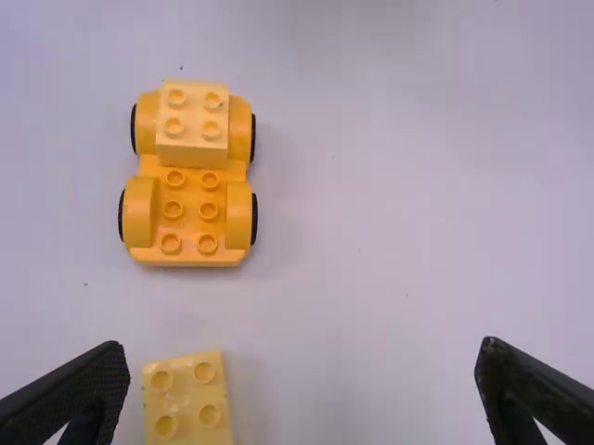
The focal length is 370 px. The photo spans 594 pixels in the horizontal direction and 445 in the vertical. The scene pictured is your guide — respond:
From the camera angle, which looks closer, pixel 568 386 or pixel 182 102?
pixel 568 386

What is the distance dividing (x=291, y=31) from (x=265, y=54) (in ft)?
0.100

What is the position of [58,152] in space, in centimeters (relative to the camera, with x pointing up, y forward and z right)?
(3.9, 18.8, -12.4)

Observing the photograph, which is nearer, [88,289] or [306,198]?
[88,289]

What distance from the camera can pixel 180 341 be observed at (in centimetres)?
16.8

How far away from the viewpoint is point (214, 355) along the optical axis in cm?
15.2

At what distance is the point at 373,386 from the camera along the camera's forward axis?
0.179m

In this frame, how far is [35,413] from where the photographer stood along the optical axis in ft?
0.211

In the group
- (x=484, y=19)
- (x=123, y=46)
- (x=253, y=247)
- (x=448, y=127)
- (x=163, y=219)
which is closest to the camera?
(x=163, y=219)

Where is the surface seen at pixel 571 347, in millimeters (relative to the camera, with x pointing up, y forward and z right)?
(-70, 210, 159)

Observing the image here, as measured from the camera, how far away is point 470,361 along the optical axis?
0.194 meters

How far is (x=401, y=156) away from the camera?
0.767 ft

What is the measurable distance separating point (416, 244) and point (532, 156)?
0.414 feet

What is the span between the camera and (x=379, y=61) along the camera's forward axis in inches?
10.27

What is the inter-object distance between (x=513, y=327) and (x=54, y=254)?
0.805 ft

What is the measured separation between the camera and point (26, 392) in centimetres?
6.7

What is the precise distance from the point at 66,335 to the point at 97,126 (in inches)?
4.33

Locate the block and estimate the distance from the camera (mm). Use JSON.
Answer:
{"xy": [188, 399], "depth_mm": 142}
